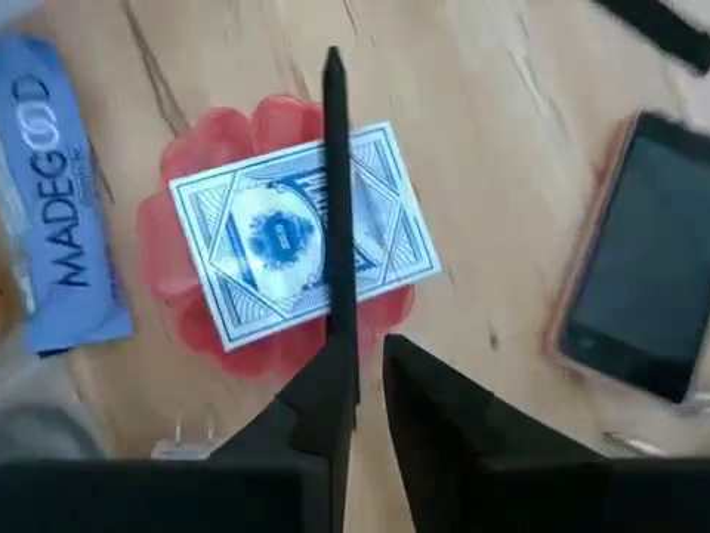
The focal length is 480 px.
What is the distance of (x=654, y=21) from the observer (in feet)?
0.970

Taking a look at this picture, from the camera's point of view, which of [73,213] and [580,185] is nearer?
[73,213]

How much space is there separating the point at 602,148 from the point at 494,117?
6.9 centimetres

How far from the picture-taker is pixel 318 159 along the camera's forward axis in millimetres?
186

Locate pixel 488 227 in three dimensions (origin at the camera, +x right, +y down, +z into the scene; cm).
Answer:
(6.9, -2.0, 25.4)

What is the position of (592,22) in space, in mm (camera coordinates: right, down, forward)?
(138, -142, 288)

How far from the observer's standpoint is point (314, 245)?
0.182 meters

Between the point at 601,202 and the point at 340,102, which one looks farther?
the point at 601,202

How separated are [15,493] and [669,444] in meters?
0.315

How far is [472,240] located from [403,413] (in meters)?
0.176

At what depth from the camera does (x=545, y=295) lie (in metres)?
0.260

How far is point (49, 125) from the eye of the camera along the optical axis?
187 millimetres

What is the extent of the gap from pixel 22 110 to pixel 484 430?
8.34 inches

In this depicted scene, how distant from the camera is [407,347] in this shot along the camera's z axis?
9.9 cm

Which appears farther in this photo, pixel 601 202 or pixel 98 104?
pixel 601 202

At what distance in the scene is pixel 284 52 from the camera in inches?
9.12

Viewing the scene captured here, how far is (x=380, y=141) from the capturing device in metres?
0.194
